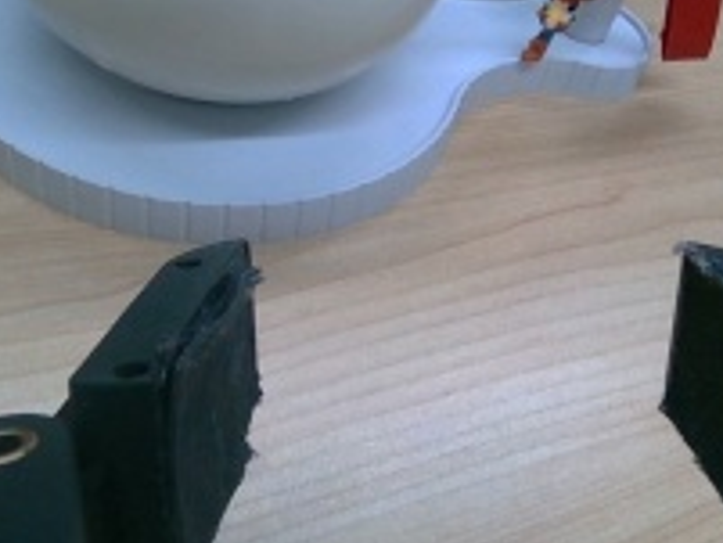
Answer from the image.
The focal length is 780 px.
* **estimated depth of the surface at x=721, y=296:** 8.7 cm
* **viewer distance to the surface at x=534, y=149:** 27.3 cm
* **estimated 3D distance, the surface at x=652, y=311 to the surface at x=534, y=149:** 7.4 cm
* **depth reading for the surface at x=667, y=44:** 28.9 cm
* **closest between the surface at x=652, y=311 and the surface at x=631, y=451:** The surface at x=631, y=451
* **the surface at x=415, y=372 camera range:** 20.3 cm
